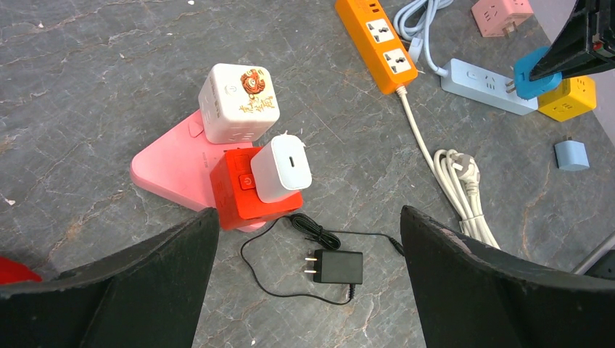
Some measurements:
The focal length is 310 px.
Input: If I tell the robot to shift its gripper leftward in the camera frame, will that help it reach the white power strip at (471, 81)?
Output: no
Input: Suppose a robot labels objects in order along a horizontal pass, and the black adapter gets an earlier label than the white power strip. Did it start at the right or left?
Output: left
